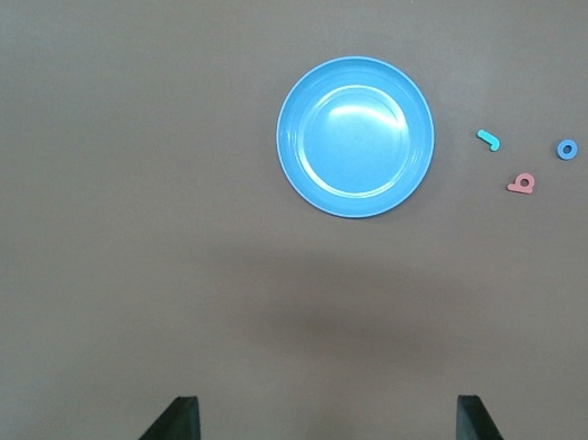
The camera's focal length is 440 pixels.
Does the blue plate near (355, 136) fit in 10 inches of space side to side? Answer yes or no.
yes

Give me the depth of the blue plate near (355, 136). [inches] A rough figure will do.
approximately 22 inches

